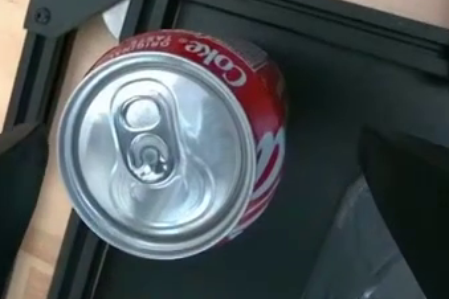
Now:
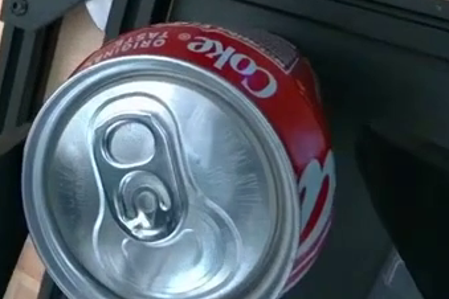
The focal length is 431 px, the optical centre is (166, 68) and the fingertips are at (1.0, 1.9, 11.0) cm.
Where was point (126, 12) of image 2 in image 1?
[138, 22]
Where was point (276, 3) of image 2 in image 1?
[264, 16]
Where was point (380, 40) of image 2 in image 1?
[350, 48]
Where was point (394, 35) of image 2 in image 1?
[361, 44]
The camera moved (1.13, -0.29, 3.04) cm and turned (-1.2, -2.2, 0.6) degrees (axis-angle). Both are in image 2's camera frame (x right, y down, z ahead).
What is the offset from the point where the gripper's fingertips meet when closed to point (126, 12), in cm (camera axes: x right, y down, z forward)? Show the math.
In image 1: (138, 22)
Lens distortion: small
Corrected for the turn = (138, 22) rotated by (1.2, 2.2, -0.6) degrees = (154, 13)
Parallax in x = 154 - 126 = 28 px
Pixels from centre = 154 - 166 = -12 px
Depth = (focal length · move right - pixels from centre · move ahead) / parallax = (431 · 1.13 - (-12) · 3.04) / 28 = (487.03 - (-36.48)) / 28 = 523.51 / 28 = 18.7 cm
Right of the camera = (x - centre x) · depth / focal length = (126 - 166) · 18.7 / 431 = -1.7 cm
Down from the camera = (y - centre y) · depth / focal length = (12 - 68) · 18.7 / 431 = -2.4 cm
From the fingertips = (right, down, depth) - fingertips = (-1.7, -2.4, 18.7) - (1.0, 1.9, 11.0) = (-2.7, -4.3, 7.7) cm
Between the fingers? no
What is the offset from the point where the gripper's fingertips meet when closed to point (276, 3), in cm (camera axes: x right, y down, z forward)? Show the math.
In image 1: (264, 16)
Lens distortion: small
Corrected for the turn = (264, 16) rotated by (1.2, 2.2, -0.6) degrees = (281, 5)
Parallax in x = 281 - 276 = 5 px, too small to triangulate
Depth ≈ 16.9 cm
Right of the camera = (x - centre x) · depth / focal length = (276 - 166) · 16.9 / 431 = 4.3 cm
Down from the camera = (y - centre y) · depth / focal length = (3 - 68) · 16.9 / 431 = -2.5 cm
From the fingertips = (right, down, depth) - fingertips = (4.3, -2.5, 16.9) - (1.0, 1.9, 11.0) = (3.3, -4.4, 5.9) cm
Between the fingers? no
